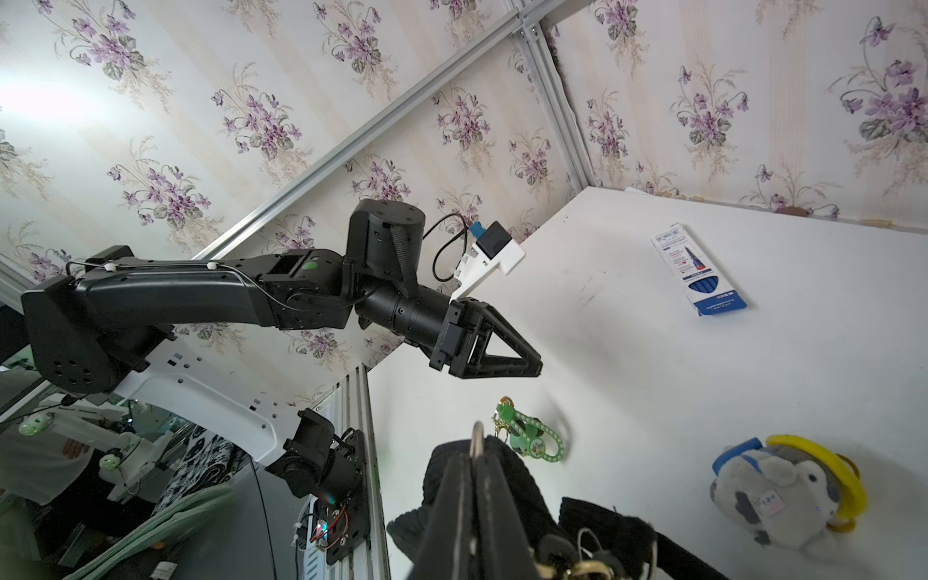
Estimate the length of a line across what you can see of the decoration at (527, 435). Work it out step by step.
Real size ≈ 9.6 cm
Edges: (495, 413), (562, 459)
Apparent size = sqrt((562 - 495)^2 + (459 - 413)^2) = 81 px
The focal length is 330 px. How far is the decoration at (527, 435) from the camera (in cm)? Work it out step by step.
Distance from the camera = focal length * real size / apparent size = 330 * 9.6 / 81 = 39.1 cm
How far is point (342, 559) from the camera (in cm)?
45.2
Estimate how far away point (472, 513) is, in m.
0.073
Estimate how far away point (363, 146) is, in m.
0.641
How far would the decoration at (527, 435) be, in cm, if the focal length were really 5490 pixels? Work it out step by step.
Distance from the camera = focal length * real size / apparent size = 5490 * 9.6 / 81 = 650.7 cm
